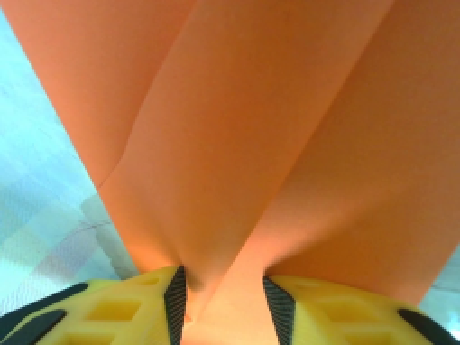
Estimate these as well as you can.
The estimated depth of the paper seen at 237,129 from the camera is 2.4 in.
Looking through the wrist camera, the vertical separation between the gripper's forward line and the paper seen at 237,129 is 2.1 in up.
